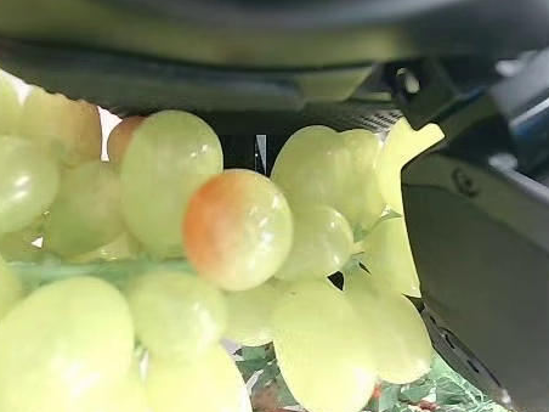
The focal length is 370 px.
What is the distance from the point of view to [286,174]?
0.323 feet

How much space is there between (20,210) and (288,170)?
63 millimetres

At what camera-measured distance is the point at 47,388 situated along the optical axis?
0.055 metres

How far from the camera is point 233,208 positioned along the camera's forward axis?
0.230ft

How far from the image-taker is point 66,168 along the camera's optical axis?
0.085m

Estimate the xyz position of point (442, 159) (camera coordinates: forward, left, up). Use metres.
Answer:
(0.066, -0.029, 0.008)

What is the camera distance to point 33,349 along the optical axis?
0.187 feet

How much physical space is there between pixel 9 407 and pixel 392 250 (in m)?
0.087

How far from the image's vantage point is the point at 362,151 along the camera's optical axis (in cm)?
9.9

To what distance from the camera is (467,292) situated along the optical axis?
75mm

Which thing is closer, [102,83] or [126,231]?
[102,83]

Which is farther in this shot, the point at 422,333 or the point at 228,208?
the point at 422,333

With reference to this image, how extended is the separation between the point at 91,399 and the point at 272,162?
0.249 ft

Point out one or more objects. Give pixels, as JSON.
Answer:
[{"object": "grapes", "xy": [237, 233]}]

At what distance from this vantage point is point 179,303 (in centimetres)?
7.4

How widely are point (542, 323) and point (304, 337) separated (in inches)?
1.80

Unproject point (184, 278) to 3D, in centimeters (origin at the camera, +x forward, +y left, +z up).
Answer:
(7.6, 1.9, -1.5)
